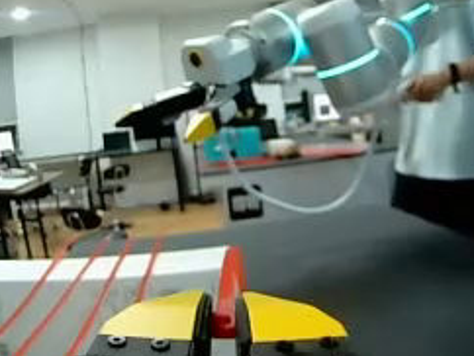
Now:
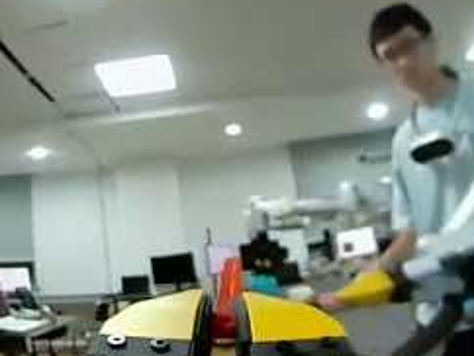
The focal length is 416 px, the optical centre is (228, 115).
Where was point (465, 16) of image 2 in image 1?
out of view
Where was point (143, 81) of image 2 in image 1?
out of view
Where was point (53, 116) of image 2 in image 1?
out of view
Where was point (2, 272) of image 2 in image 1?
out of view
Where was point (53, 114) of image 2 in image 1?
out of view
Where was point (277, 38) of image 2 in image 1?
out of view
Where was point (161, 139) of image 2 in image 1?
out of view
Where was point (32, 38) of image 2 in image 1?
out of view
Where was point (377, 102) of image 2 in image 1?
out of view
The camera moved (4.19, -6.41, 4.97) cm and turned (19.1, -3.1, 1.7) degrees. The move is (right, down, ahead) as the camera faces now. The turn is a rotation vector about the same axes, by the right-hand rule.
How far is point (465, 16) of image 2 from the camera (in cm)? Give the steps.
In image 1: out of view, so can't triangulate
Depth by eye: about 321.6 cm
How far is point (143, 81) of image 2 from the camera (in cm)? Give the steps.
In image 1: out of view, so can't triangulate
Depth by eye: about 349.6 cm
